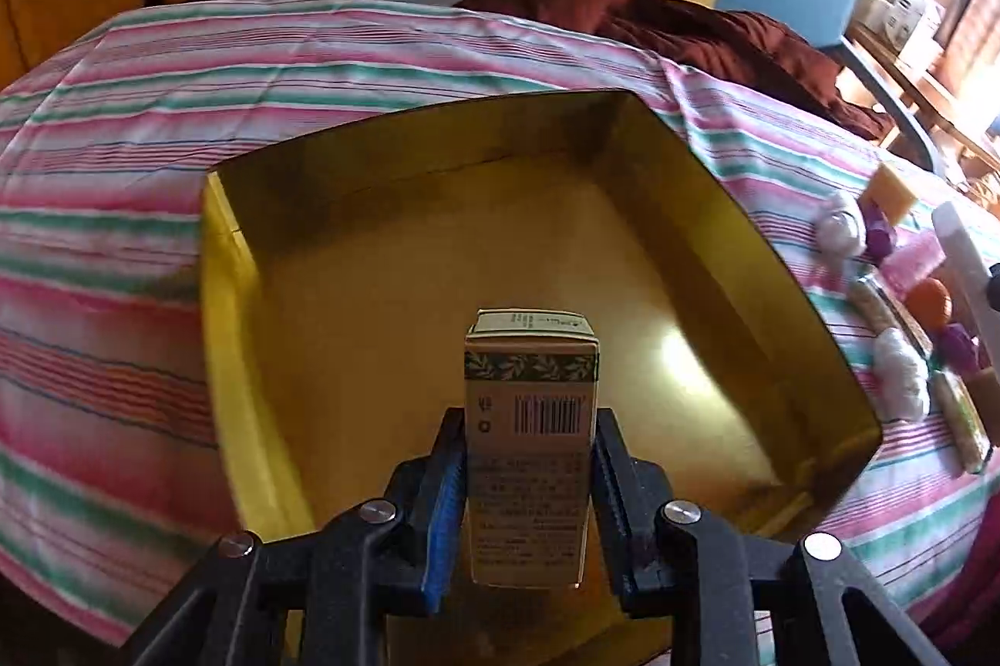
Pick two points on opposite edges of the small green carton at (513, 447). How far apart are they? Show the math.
Real size ≈ 2.9 cm
Opposite edges: (466, 446), (590, 451)
Size in pixels = √((590 − 466)² + (451 − 446)²) = 124 px
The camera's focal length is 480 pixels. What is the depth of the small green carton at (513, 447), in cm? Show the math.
Depth = focal length × real size ÷ size in pixels = 480 × 2.9 ÷ 124 = 11.2 cm
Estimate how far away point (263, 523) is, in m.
0.143
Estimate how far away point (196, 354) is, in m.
0.202
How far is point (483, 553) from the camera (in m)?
0.112
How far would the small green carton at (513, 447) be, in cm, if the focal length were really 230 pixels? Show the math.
Depth = focal length × real size ÷ size in pixels = 230 × 2.9 ÷ 124 = 5.4 cm
